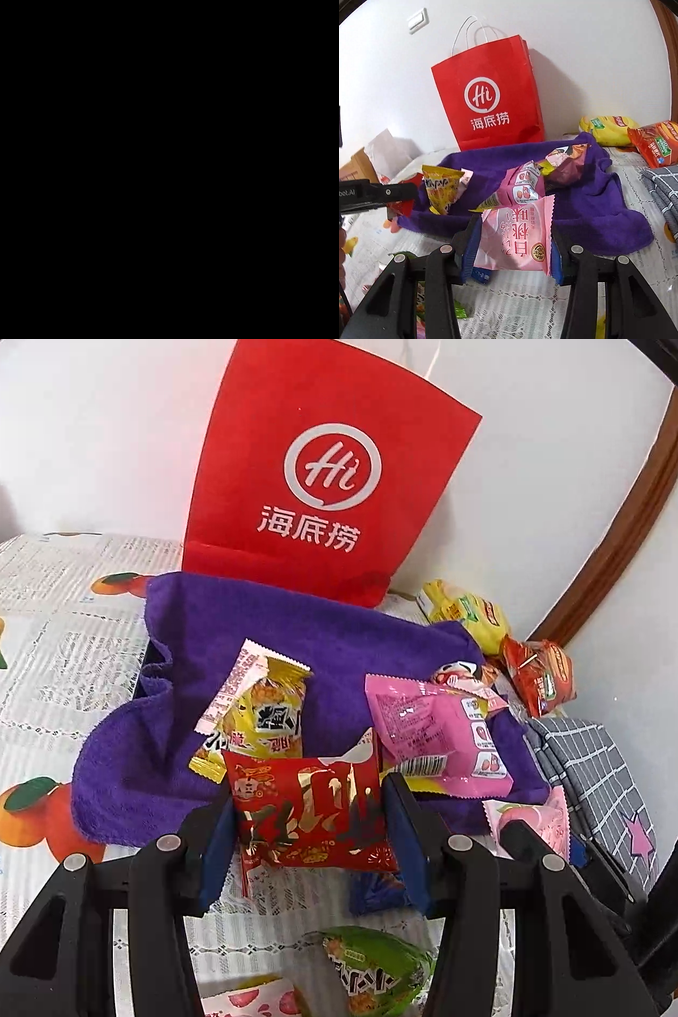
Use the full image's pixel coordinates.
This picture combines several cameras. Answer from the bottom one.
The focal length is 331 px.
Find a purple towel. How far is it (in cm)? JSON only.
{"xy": [142, 763], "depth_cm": 15.3}
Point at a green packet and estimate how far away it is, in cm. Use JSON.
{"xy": [372, 976], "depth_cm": 10.2}
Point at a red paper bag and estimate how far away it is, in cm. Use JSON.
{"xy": [319, 483], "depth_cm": 24.4}
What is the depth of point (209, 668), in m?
0.241
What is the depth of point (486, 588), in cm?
50.4
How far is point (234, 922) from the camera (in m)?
0.140
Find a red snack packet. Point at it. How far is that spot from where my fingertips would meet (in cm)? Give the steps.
Where the fingertips would meet: at (312, 782), depth ≈ 13.1 cm
Red snack packet: at (313, 815), depth ≈ 10.1 cm
Ahead = object depth − fingertip depth = 10.1 − 13.1 = -3.0 cm
Right of the fingertips ≈ 0.1 cm
Down from the fingertips ≈ 0.3 cm
Distance = √(ahead² + right² + down²) = √((-3.0)² + 0.1² + 0.3²) = 3.0 cm
